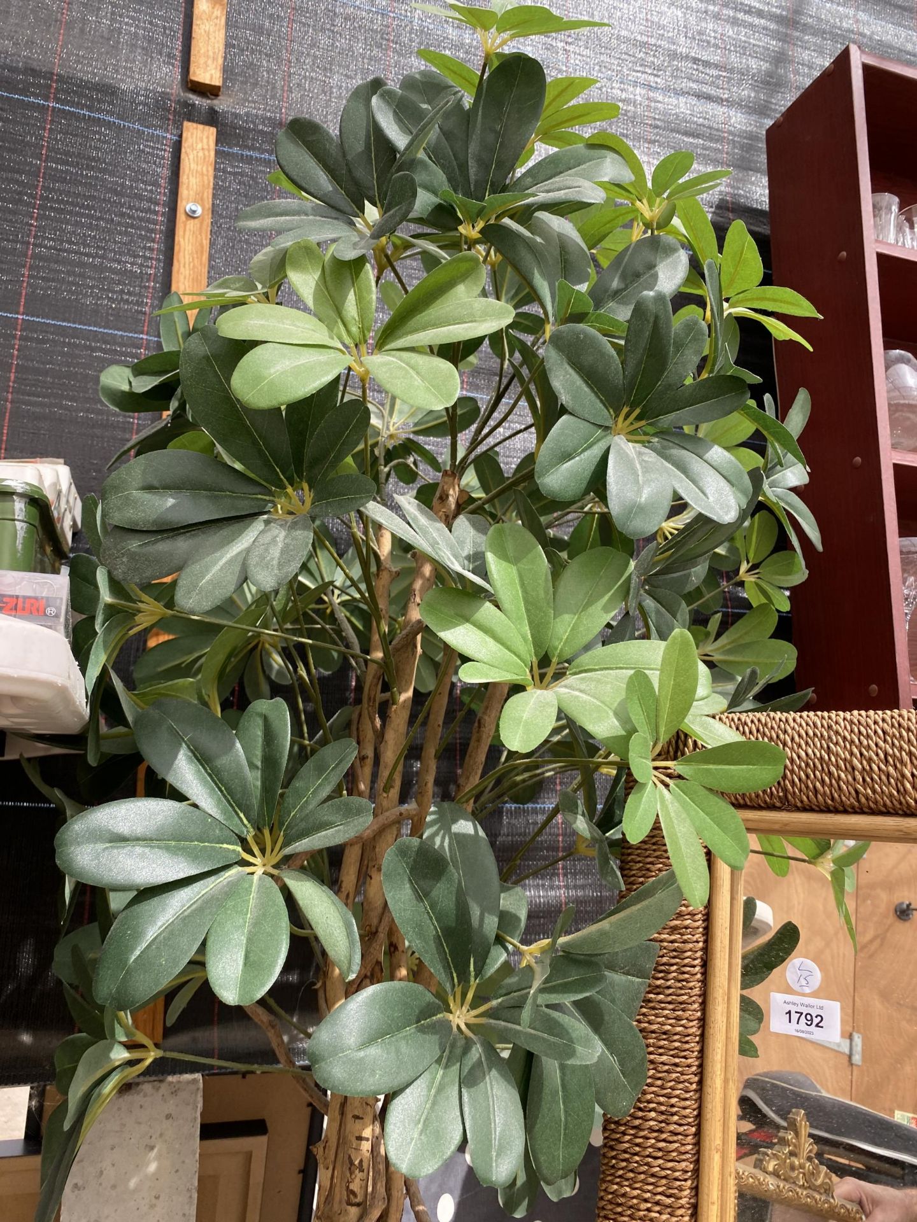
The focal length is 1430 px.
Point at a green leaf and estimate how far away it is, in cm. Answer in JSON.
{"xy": [142, 844], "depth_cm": 95.8}
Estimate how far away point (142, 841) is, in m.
0.960
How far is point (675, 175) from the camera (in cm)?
124.3
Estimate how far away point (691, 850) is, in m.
0.968
